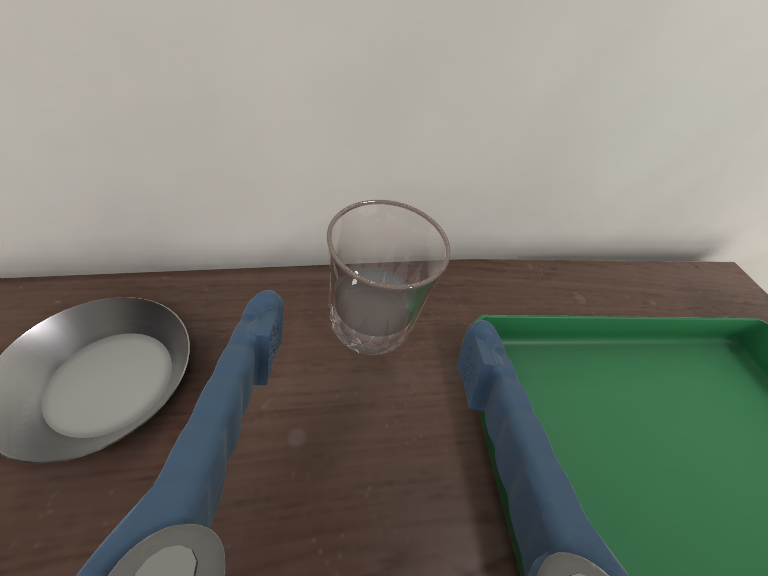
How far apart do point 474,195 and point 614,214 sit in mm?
160

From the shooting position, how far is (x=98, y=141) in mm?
176

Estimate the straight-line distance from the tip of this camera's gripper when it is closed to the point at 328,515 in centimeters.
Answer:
10.6

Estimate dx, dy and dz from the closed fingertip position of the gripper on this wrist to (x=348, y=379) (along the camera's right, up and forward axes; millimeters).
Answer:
(-20, -40, 55)

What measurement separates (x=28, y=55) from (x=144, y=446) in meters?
0.200

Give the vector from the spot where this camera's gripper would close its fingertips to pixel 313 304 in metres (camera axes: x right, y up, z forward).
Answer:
(-0.052, 0.011, 0.088)

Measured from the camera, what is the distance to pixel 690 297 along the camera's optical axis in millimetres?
343

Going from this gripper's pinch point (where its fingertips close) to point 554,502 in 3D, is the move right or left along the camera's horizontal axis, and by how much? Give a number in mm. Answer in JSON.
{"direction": "right", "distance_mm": 49}

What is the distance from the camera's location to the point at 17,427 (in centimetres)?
17.3

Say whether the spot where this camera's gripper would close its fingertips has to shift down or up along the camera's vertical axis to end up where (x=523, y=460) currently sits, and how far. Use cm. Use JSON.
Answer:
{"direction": "down", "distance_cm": 2.8}

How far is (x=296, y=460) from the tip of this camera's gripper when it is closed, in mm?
94

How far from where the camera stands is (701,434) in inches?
9.58

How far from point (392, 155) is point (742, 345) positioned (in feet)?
1.205

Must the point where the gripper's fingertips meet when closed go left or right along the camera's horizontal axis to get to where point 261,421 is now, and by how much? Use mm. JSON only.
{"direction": "left", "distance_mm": 72}

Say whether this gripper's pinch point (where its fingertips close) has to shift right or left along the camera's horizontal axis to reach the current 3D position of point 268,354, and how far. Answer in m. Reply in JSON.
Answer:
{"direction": "left", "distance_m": 0.043}

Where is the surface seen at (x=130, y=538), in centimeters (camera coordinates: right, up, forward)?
(-4.7, -4.7, 6.0)

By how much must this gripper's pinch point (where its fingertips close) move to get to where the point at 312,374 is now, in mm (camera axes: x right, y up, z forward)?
(-45, -36, 53)

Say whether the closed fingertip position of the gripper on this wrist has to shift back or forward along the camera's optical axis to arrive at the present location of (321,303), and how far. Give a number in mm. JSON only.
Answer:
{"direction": "forward", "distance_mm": 90}

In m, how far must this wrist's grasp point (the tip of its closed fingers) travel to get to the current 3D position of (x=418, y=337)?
0.092

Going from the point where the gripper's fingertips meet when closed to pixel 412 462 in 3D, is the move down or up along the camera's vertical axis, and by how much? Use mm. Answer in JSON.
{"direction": "down", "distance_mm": 85}
